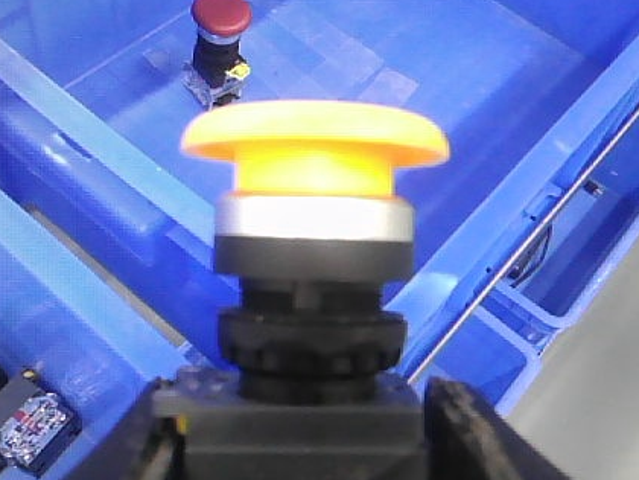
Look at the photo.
Input: So how far away from us is the blue crate at (525,41) in this picture? Answer in millimetres.
Output: The picture puts the blue crate at (525,41) at a depth of 612 mm.
Input: Give me the width of the yellow button at (289,148), please. Answer in millimetres.
Output: The physical width of the yellow button at (289,148) comes out to 12 mm.
Input: Of the red button at (221,11) and the yellow button at (289,148), which one is farther from the camera?
Output: Given the yellow button at (289,148) and the red button at (221,11), the farther one from the lens is the red button.
Input: From end to end, how long is the yellow button at (289,148)? Answer in millimetres.
Output: Judging from the image, the yellow button at (289,148) is about 39 mm long.
